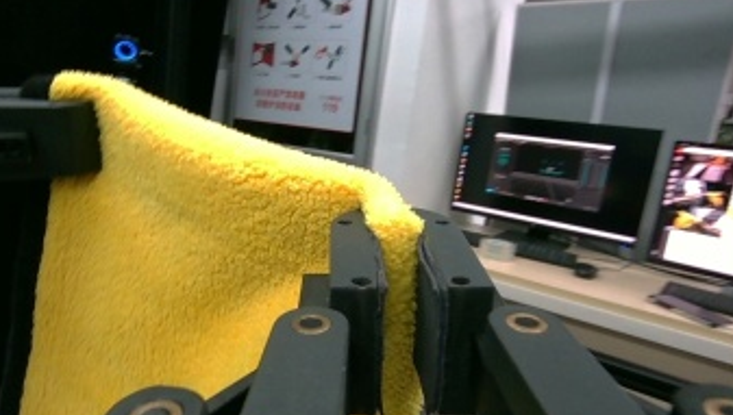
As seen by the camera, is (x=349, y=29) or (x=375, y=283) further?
(x=349, y=29)

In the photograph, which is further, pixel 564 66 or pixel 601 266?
pixel 564 66

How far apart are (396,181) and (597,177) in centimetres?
64.5

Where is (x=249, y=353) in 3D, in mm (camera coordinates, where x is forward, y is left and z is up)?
(134, 34, -42)

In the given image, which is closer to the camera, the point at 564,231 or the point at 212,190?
the point at 212,190

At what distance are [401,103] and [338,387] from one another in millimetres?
1364

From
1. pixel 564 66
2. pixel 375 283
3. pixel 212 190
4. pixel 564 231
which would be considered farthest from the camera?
pixel 564 66

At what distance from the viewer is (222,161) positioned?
13.5 centimetres

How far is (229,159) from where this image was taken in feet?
0.443

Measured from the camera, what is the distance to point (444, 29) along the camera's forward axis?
57.16 inches

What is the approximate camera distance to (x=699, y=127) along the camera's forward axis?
4.997 ft

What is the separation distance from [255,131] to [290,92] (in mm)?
202

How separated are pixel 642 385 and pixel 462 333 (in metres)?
0.919

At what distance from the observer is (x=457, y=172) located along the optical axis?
5.772 ft

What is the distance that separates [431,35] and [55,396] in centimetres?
137.7

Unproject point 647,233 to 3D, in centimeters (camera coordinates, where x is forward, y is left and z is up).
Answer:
(147.4, -85.8, -8.1)

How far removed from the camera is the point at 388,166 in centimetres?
141.5

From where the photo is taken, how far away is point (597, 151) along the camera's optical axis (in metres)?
1.509

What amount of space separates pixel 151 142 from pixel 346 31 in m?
1.388

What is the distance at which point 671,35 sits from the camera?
1.546 metres

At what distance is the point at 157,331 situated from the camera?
0.150m

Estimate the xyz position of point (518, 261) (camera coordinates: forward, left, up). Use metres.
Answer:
(1.418, -0.451, -0.162)

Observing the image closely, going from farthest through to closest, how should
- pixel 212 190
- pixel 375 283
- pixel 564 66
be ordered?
pixel 564 66
pixel 212 190
pixel 375 283
